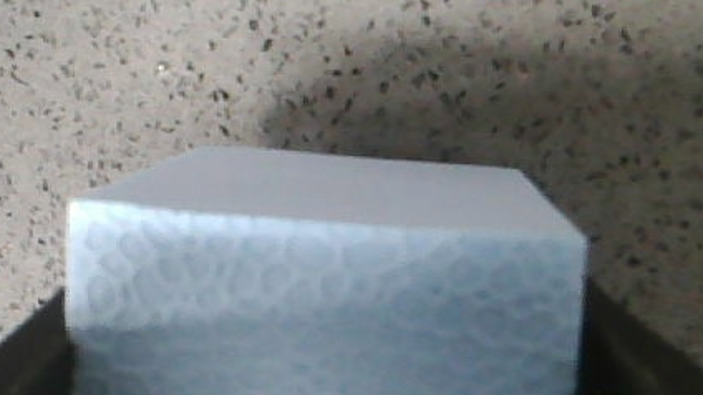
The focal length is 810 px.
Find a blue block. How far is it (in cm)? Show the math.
Pixel: (314, 334)
Edges: (70, 331), (577, 331)
Size in pixels = 577 − 70 = 507 px
Physical size ≈ 5.6 cm
Distance from the camera = focal length × physical size ÷ size in pixels = 810 × 5.6 ÷ 507 = 8.9 cm
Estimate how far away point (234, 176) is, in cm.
11.6
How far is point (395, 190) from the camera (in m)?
0.113
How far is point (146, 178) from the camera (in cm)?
10.9
